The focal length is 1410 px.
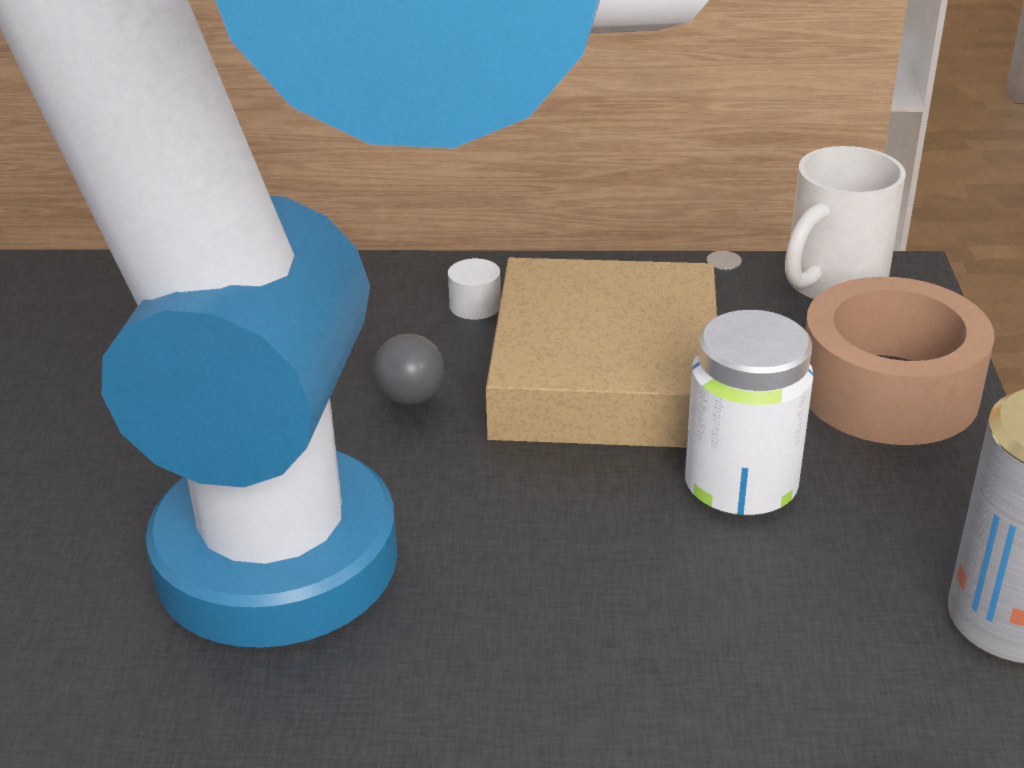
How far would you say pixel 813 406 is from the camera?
2.731 ft

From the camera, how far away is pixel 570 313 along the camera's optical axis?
856mm

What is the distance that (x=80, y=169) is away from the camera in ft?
1.890

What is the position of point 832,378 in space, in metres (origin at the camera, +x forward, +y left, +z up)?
(0.808, -0.184, 0.003)

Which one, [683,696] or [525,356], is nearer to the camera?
[683,696]

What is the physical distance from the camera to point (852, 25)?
1.153m

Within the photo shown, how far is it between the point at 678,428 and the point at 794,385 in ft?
0.331

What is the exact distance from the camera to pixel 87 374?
87.9 cm

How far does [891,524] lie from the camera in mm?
753

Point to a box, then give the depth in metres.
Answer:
(597, 351), 0.822 metres

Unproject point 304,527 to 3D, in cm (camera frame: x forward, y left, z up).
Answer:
(68.2, 10.1, -7.0)

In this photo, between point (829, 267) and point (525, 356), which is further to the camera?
point (829, 267)

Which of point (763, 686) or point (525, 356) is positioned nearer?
point (763, 686)

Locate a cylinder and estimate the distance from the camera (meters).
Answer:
(474, 288), 0.909 meters

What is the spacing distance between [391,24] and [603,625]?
42.3cm

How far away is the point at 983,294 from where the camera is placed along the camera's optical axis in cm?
244.0

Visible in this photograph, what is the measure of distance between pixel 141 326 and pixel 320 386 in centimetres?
8.0

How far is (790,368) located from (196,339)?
295mm

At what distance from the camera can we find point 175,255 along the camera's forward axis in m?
0.588
